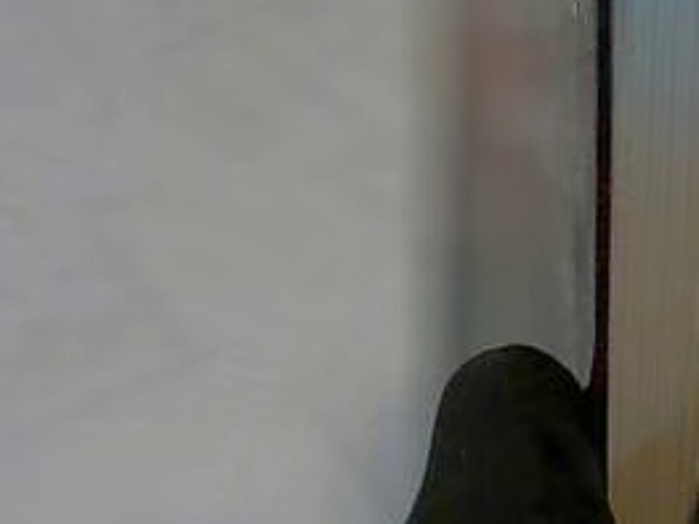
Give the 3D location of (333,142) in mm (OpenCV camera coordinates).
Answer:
(-6, -53, 499)

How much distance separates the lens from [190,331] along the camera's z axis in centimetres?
39.4

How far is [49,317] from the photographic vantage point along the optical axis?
393 mm

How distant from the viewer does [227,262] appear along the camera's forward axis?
0.426 metres

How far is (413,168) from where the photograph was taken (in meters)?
0.487

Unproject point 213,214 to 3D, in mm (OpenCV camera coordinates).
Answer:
(-52, -18, 450)

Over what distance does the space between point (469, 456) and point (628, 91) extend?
2.7cm

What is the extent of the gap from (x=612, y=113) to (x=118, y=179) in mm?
408

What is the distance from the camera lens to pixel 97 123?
494 mm

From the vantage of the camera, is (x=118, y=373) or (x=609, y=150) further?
(x=118, y=373)

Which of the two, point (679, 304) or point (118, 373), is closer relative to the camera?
point (679, 304)

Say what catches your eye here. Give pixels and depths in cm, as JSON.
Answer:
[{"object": "book", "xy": [665, 11], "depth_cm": 6.7}]

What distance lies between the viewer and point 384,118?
51.9 cm

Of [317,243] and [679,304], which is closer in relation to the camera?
[679,304]

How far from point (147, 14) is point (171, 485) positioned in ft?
1.011

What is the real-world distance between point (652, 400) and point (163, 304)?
13.39 inches

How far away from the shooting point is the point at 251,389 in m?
0.374

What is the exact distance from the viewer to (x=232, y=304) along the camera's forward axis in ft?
1.334
